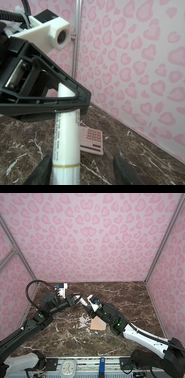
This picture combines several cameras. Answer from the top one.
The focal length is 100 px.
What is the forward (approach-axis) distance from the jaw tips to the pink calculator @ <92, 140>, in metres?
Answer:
0.246 m in the pointing direction.
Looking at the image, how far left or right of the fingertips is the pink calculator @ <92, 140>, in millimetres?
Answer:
Best guess: 49 mm right.
